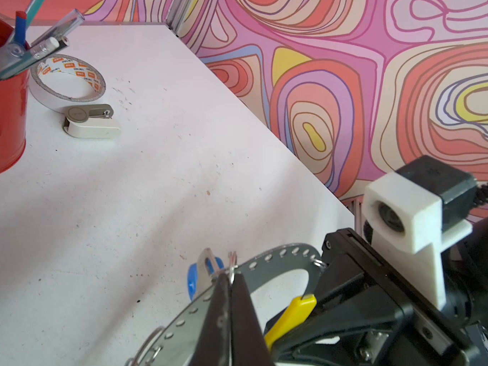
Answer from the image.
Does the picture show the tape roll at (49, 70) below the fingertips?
No
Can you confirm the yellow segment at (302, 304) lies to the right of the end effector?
Yes
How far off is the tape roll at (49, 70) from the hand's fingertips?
405mm
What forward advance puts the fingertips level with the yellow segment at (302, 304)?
31mm
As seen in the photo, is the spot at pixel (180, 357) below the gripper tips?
Yes
